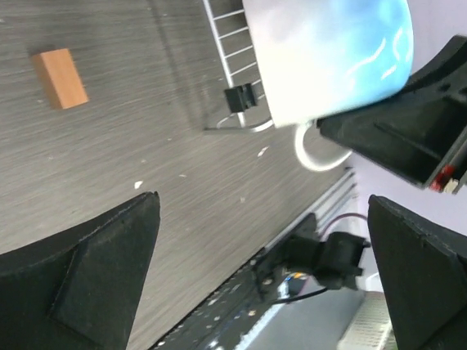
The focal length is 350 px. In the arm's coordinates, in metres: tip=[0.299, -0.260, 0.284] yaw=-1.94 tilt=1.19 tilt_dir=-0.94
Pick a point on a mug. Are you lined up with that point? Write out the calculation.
Mug: pixel (330, 22)
Where the gripper would land if lowered vertically: (21, 181)
Offset right in the image ~ 0.049 m
Offset up in the image ~ 0.090 m
Image right, in the arm's axes = (cos(yaw), sin(yaw)) = (cos(-1.94), sin(-1.94)) = (-0.361, -0.933)
Image up, in the arm's axes = (-sin(yaw), cos(yaw)) = (0.933, -0.361)
Move = offset right * image right + offset up * image up = 0.049 * (-0.361, -0.933) + 0.090 * (0.933, -0.361) = (0.066, -0.078) m
New position = tip + move = (0.299, -0.260) + (0.066, -0.078) = (0.365, -0.338) m
Distance to move = sqrt(0.066**2 + (-0.078)**2) = 0.102 m
Lined up (within 0.02 m)? 0.102 >= 0.02, so no
